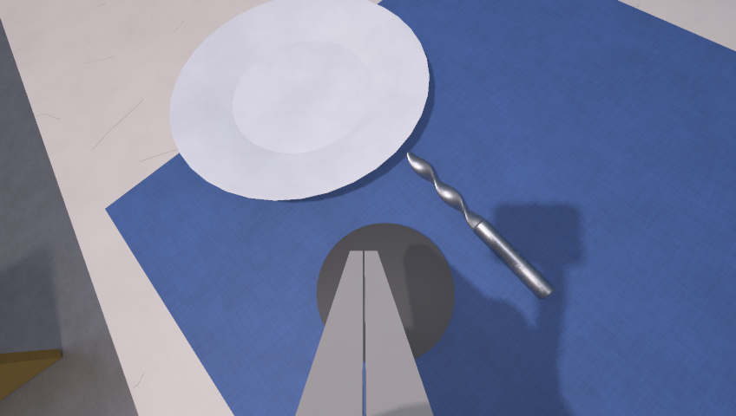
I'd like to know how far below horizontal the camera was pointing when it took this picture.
68 deg
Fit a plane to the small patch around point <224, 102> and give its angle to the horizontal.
20 deg
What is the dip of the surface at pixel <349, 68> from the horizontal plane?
0 deg
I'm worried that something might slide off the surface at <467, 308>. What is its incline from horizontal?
0 deg
